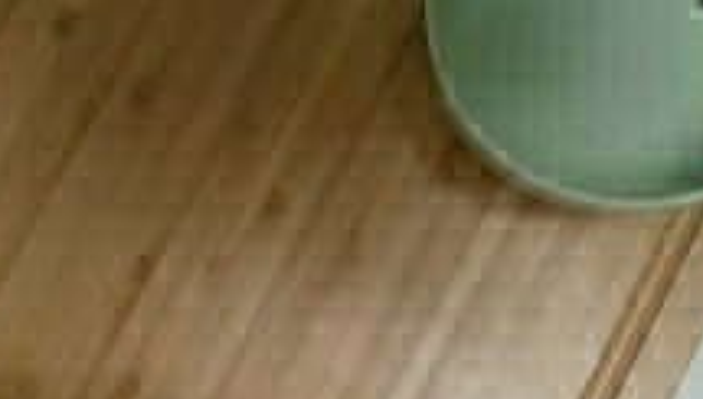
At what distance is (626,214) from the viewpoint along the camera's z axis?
331 millimetres

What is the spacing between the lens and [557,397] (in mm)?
326

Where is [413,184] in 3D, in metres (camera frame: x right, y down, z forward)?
(0.020, -0.005, 0.335)

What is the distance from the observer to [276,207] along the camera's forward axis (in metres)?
0.34

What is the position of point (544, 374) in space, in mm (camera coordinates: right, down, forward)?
(61, 56, 327)

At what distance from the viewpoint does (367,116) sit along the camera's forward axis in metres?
0.34

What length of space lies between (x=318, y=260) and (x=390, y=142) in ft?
0.15

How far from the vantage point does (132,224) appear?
33.6 cm

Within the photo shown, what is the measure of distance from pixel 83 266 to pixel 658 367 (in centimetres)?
18.9

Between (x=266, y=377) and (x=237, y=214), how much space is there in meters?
0.06

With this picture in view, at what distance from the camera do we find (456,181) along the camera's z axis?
1.097ft

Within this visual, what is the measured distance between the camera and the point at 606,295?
12.93 inches

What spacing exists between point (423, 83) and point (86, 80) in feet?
0.38

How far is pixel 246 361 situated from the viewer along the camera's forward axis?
33.1 cm

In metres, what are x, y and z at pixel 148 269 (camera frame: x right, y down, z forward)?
(-0.068, 0.024, 0.335)

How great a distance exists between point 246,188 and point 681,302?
14.4cm

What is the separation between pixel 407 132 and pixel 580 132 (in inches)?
2.19

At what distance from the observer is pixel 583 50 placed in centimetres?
33.2
